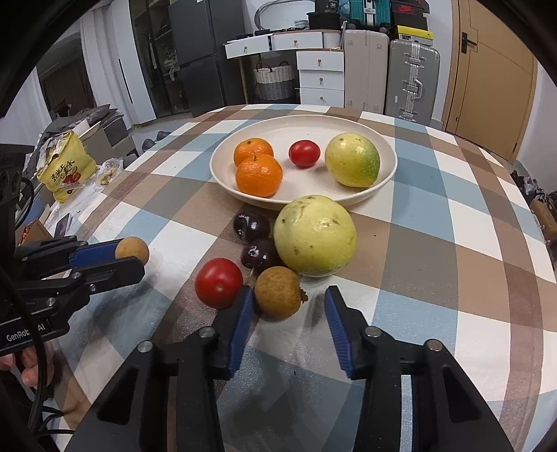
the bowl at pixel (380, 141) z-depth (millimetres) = 213
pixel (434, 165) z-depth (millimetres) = 224
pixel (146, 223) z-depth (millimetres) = 193
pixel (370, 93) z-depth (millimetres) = 1186
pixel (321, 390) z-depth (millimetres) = 94
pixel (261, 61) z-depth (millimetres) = 1549
